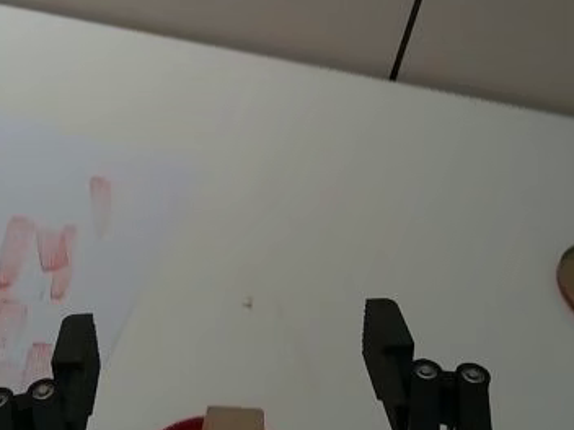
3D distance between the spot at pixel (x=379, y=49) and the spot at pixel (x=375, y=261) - 16.9 centimeters.
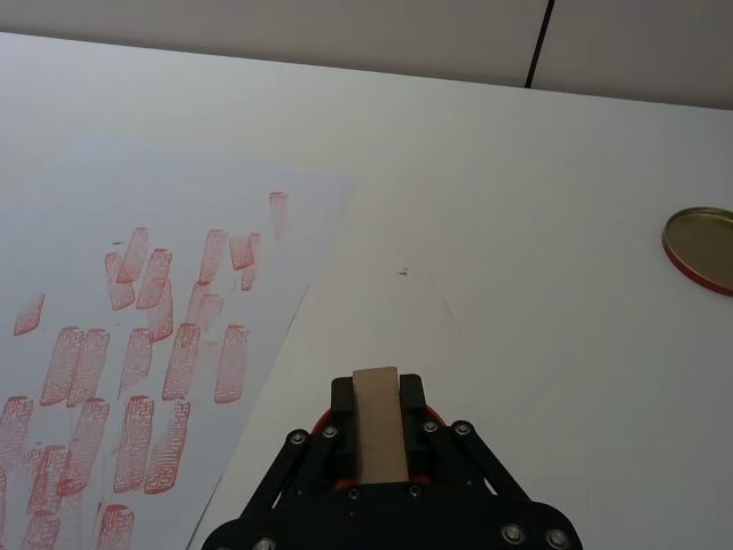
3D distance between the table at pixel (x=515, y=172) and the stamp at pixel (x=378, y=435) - 21.4 centimeters.
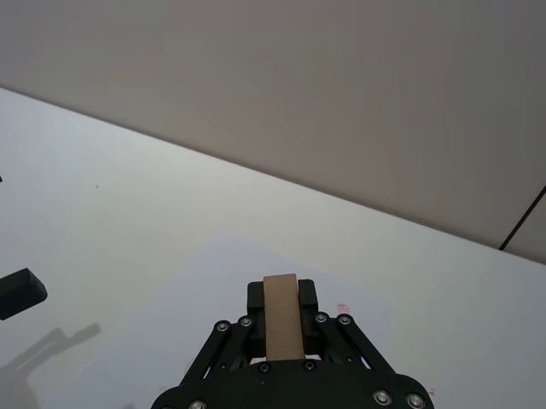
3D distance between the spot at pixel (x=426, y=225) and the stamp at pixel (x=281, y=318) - 32.6 centimeters.
